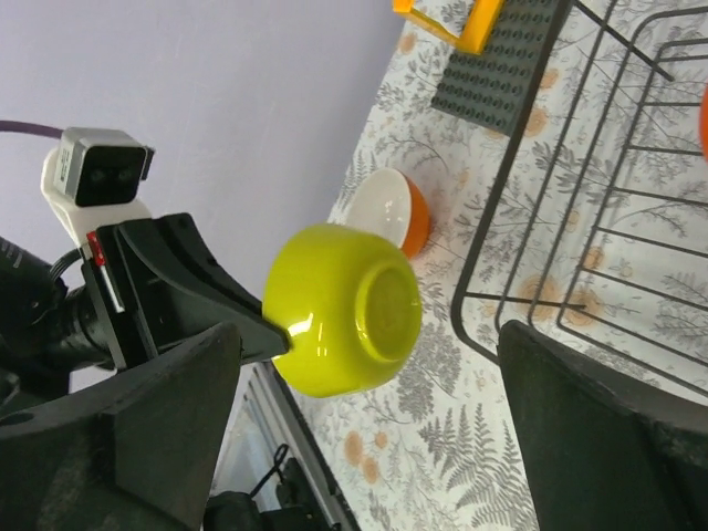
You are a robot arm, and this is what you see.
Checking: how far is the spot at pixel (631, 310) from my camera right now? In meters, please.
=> Depth: 0.329m.
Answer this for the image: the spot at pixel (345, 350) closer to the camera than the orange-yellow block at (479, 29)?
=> yep
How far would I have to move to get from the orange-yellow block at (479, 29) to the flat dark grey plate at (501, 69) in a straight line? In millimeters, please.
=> About 62mm.
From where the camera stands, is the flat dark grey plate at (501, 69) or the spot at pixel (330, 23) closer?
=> The closer one is the flat dark grey plate at (501, 69).
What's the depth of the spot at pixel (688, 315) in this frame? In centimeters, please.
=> It's 29.8cm away.
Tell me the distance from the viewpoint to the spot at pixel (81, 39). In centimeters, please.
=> Depth: 54.0cm.
